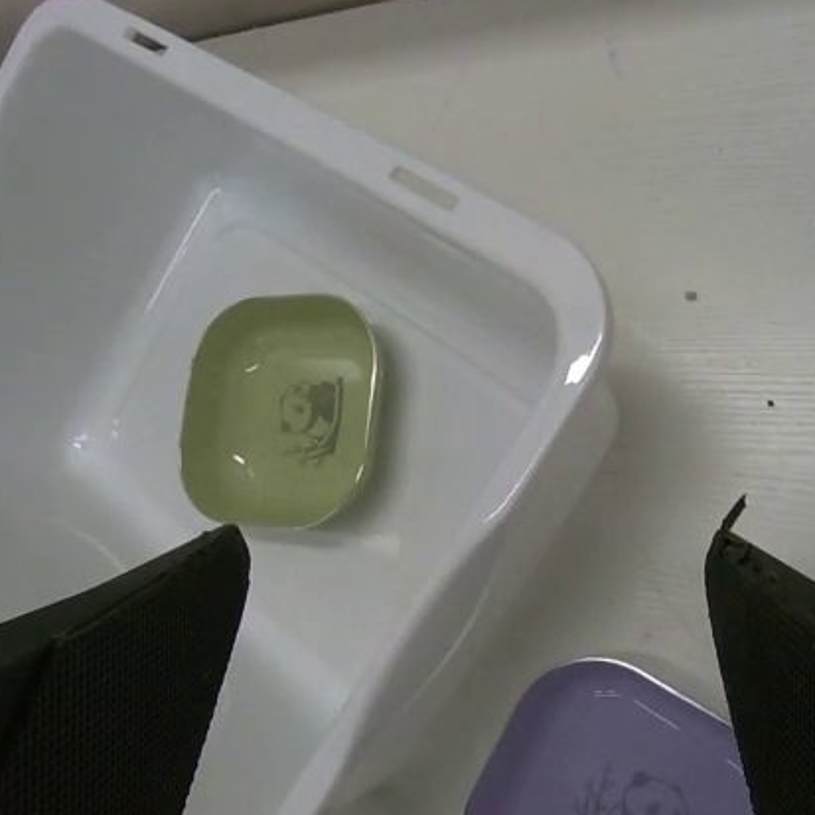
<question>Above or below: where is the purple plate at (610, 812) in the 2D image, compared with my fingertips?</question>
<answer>Below.</answer>
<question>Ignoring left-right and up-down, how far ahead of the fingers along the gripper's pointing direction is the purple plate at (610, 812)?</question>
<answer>2.7cm.</answer>
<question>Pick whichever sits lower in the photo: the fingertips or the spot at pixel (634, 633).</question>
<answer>The spot at pixel (634, 633).</answer>
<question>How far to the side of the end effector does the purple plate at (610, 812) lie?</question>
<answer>Right: 5.9cm.</answer>
